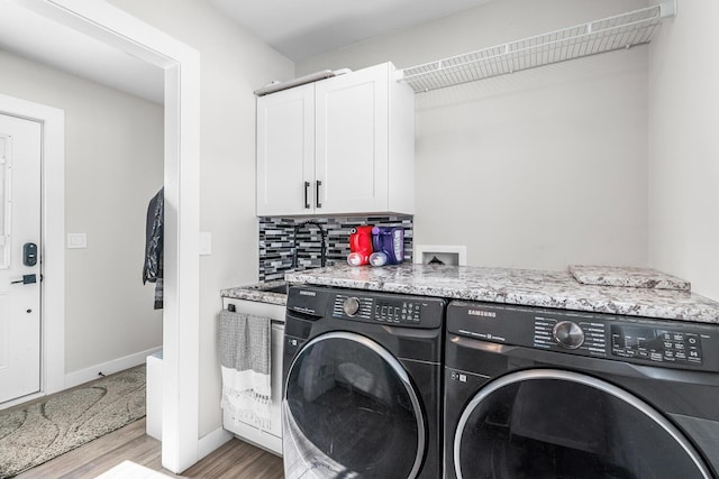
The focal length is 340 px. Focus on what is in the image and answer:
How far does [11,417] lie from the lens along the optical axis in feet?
7.27

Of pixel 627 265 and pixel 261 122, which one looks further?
pixel 261 122

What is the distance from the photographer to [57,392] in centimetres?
260

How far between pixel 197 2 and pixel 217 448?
8.07 ft

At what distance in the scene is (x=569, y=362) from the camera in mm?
913

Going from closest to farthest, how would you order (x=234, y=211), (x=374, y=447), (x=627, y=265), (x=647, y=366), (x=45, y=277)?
(x=647, y=366) → (x=374, y=447) → (x=627, y=265) → (x=234, y=211) → (x=45, y=277)

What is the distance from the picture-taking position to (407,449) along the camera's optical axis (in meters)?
1.15

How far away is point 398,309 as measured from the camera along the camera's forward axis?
1197 millimetres

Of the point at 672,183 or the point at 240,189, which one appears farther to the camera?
the point at 240,189

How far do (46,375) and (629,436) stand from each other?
11.5 ft

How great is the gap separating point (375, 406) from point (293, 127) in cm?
162

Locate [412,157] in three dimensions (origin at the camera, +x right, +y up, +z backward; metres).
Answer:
(0.33, 0.50, -2.09)

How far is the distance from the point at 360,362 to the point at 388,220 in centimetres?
114

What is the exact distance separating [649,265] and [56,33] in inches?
140

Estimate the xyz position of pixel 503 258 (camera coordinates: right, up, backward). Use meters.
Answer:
(0.79, -0.10, -1.86)

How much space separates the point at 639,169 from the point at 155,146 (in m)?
3.78

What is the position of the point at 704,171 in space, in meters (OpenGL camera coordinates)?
(1.03, 0.20, -1.02)

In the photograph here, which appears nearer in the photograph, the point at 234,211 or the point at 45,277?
the point at 234,211

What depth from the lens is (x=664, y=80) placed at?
4.46ft

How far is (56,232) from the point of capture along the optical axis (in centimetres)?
261

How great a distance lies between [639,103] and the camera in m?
1.58

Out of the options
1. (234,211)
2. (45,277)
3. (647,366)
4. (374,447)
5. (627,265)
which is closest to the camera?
(647,366)

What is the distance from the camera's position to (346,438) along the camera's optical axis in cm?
128
